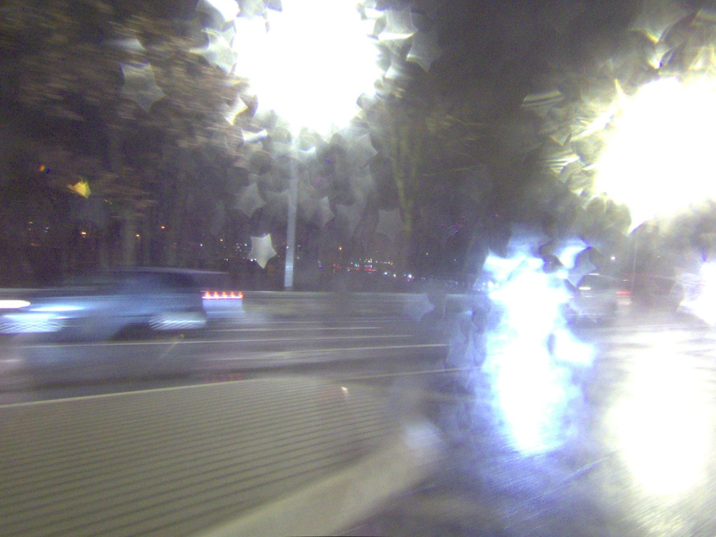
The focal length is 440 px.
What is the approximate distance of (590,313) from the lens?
14849 millimetres

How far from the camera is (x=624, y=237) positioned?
31937 millimetres

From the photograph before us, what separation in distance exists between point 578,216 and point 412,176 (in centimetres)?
1435

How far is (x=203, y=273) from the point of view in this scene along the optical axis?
9602 mm

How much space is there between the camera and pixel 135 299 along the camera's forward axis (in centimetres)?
891

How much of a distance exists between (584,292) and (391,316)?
627cm

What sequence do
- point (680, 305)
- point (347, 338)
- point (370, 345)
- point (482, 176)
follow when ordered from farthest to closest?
1. point (680, 305)
2. point (482, 176)
3. point (347, 338)
4. point (370, 345)

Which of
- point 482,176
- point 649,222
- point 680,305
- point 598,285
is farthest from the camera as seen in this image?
point 649,222

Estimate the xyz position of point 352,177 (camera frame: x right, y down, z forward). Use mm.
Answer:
(-419, -5755, 29083)

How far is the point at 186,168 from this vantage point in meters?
19.7

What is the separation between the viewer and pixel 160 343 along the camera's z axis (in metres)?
9.11

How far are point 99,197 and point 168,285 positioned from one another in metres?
10.6

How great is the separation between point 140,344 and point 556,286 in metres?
12.1

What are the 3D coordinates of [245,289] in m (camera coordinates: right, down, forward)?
(-2.59, 0.46, 9.99)

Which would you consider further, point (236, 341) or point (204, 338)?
point (204, 338)

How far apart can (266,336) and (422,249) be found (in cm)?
1533

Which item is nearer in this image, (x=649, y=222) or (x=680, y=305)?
(x=680, y=305)

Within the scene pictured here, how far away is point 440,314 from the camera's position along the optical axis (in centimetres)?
1516

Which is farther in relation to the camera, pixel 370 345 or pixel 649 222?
pixel 649 222

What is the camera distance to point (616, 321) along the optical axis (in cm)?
1504

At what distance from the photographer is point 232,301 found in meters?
9.71

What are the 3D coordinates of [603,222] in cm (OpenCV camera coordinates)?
(1847, -338, 3414)

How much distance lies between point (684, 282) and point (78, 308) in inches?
1439
